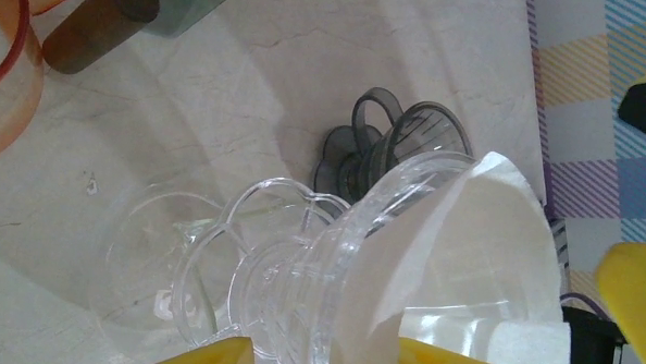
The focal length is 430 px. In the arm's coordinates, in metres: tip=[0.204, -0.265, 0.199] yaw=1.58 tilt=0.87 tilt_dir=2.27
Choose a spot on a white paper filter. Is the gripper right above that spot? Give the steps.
White paper filter: at (462, 250)
Spot straight below the gripper: (317, 359)
Offset right in the image ≈ 0.073 m
Offset up in the image ≈ 0.019 m
Image right, in the arm's axes = (cos(yaw), sin(yaw)) = (cos(1.58), sin(1.58)) = (-0.009, 1.000)
Image up, in the arm's axes = (-sin(yaw), cos(yaw)) = (-1.000, -0.009)
Move = offset right × image right + offset up × image up = 0.073 × (-0.009, 1.000) + 0.019 × (-1.000, -0.009) = (-0.020, 0.073) m
New position = tip + move = (0.204, -0.265) + (-0.020, 0.073) = (0.184, -0.192) m
Distance to move = √((-0.020)² + 0.073²) = 0.076 m
Lined up (within 0.02 m)? 0.076 ≥ 0.02, so no
